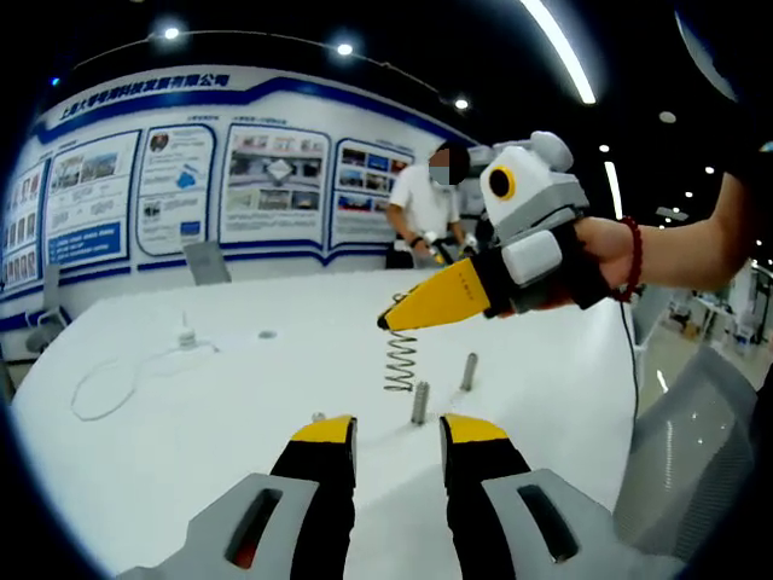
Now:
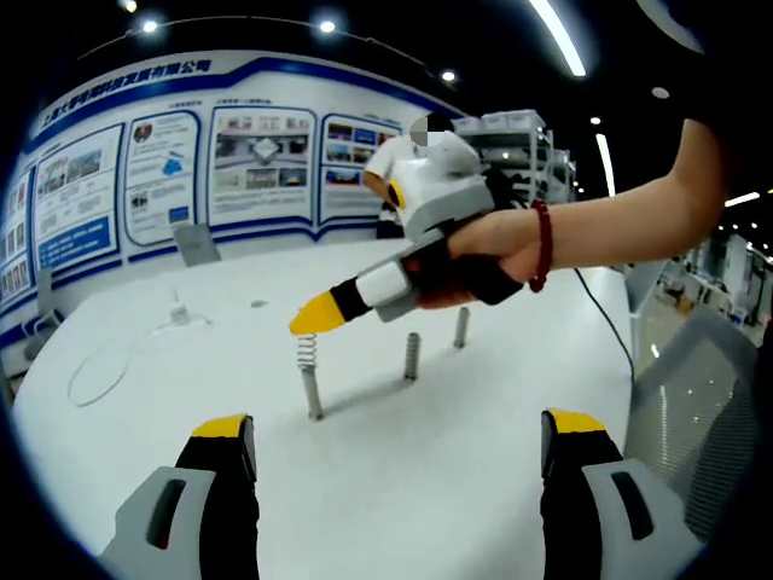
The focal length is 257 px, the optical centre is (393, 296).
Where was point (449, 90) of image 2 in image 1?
[461, 117]
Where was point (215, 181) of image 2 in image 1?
[228, 199]
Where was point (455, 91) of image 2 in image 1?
[467, 119]
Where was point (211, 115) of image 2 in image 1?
[228, 131]
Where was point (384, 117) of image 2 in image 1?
[398, 144]
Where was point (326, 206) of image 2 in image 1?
[337, 231]
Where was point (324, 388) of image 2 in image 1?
hidden
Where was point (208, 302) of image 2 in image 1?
[217, 327]
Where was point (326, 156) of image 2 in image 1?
[339, 181]
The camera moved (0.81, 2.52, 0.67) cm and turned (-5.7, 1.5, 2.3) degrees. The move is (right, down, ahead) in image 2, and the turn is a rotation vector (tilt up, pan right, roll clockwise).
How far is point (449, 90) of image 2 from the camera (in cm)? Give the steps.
Match in image 1: (461, 117)
Lens distortion: too large to triangulate
Depth by eye ≈ 267.6 cm
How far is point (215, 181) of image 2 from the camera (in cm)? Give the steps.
Match in image 1: (228, 199)
Lens distortion: too large to triangulate
Depth by eye ≈ 151.5 cm
